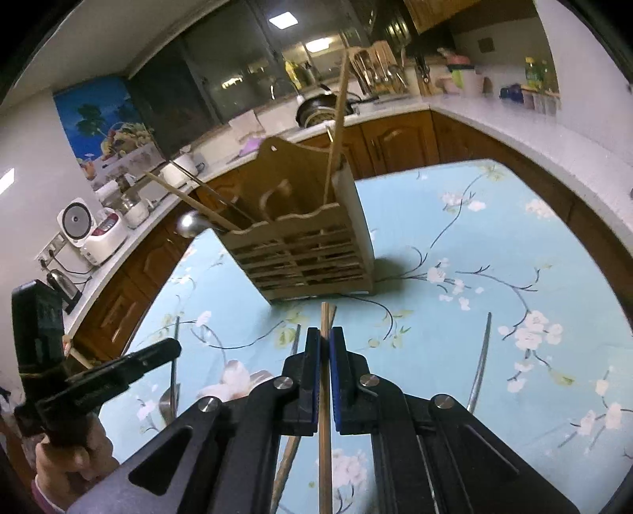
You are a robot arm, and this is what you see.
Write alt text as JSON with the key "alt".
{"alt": "Black gripper jaws holding a thin wooden stick over a blue floral table with a wooden utensil caddy in a kitchen"}
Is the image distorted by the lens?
Yes, it has a wide fisheye look, with the counters and table edges curving.
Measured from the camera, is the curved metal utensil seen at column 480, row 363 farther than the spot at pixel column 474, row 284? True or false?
false
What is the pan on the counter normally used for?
It is normally used for frying or cooking food on a stove.
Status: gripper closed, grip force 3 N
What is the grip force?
3 N
